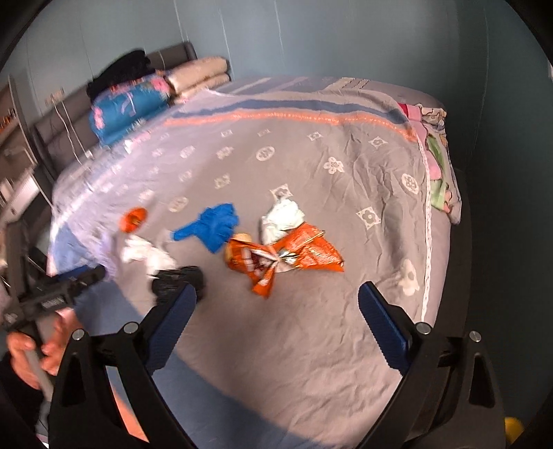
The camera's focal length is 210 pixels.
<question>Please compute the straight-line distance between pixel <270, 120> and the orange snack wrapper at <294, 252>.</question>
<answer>0.498m</answer>
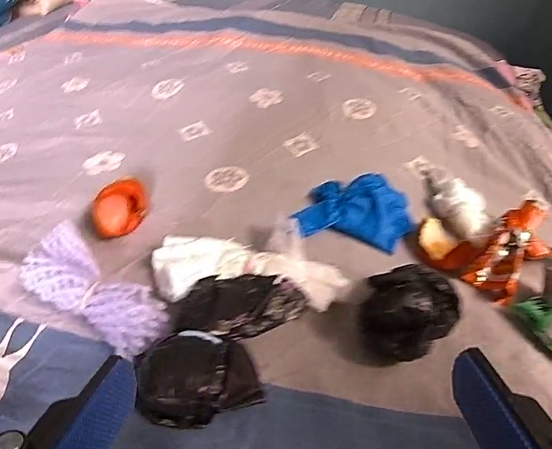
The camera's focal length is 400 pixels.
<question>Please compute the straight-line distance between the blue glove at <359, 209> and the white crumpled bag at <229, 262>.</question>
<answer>0.138m</answer>
